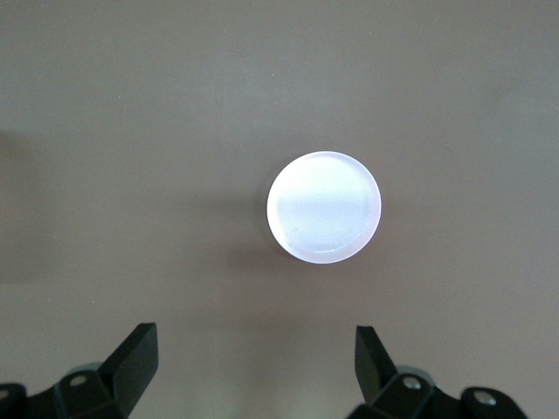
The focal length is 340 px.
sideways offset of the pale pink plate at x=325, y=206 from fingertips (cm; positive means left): -9
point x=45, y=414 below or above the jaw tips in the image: below
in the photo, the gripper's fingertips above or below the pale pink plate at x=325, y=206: below
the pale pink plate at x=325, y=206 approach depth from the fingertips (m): 0.40
